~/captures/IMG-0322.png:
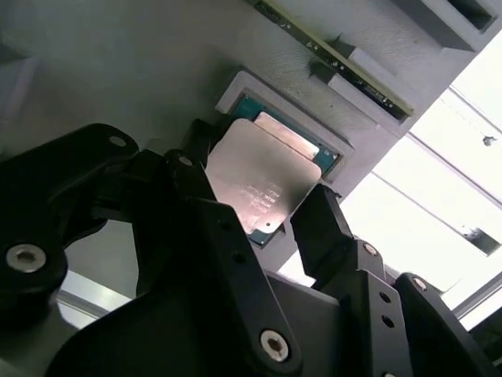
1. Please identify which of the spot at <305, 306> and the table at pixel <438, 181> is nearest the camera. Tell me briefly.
Looks like the spot at <305, 306>.
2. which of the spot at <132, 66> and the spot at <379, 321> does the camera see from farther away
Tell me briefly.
The farther one is the spot at <132, 66>.
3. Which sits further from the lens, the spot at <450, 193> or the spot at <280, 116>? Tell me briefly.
The farther one is the spot at <450, 193>.
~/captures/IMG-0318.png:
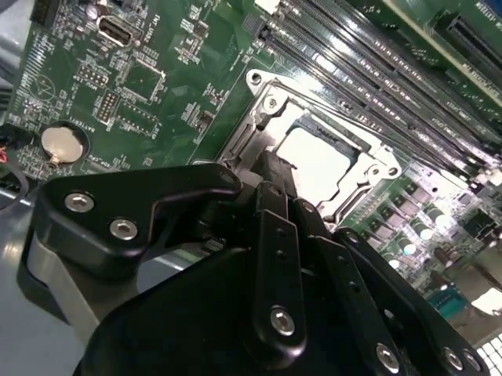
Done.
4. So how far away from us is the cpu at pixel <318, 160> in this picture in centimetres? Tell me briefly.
Maybe 16.6 centimetres.
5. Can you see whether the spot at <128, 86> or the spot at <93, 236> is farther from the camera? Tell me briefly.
The spot at <128, 86>.
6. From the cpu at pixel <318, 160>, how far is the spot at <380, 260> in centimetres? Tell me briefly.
~6.8 centimetres
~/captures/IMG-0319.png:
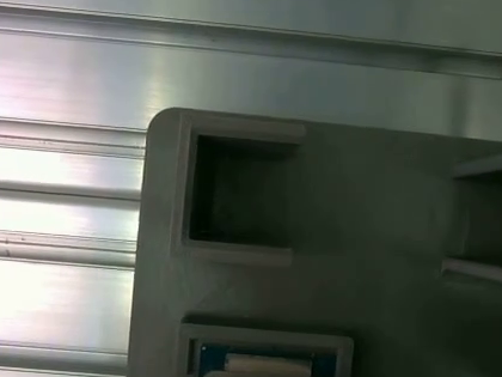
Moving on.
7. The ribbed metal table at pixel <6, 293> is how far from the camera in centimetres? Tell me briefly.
16.3 centimetres.
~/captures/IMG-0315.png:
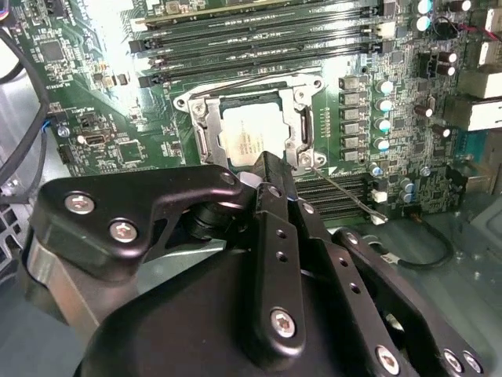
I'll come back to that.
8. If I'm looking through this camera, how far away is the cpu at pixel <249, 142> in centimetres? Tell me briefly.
That's 22.2 centimetres.
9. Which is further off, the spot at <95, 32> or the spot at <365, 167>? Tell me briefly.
It's the spot at <365, 167>.
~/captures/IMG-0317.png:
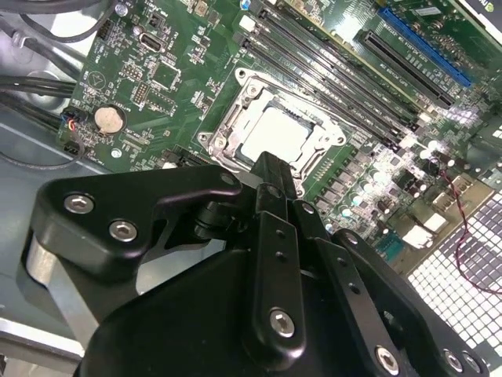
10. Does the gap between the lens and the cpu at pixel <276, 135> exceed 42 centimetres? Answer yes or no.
No.
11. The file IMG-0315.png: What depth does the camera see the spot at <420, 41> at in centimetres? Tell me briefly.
20.3 centimetres from the camera.
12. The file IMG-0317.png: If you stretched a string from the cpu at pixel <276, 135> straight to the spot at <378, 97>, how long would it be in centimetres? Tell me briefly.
Just about 8.4 centimetres.
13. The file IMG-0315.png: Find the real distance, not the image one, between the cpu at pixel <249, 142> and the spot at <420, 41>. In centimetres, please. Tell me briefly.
roughly 13.1 centimetres
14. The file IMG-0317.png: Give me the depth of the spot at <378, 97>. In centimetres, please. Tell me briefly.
Close to 23.8 centimetres.
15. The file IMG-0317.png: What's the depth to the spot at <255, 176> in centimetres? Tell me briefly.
Close to 13.8 centimetres.
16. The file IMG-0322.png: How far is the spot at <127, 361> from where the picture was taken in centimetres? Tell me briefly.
Approximately 5.8 centimetres.
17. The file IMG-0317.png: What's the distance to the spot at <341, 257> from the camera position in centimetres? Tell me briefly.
The spot at <341, 257> sits about 9.6 centimetres away.
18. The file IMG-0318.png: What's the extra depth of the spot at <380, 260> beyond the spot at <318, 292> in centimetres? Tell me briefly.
By about 2.6 centimetres.
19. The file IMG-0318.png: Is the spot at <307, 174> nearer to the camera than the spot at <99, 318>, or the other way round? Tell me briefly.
Closer: the spot at <99, 318>
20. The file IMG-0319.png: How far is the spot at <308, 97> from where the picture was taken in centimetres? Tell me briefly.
17.3 centimetres or so.
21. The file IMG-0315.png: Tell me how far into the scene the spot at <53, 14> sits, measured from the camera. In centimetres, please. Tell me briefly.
Estimated at 19.1 centimetres.
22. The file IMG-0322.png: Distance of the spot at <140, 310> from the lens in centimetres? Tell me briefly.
It's 6.8 centimetres away.
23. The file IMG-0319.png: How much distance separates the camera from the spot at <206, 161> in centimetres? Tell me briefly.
Depth: 15.5 centimetres.
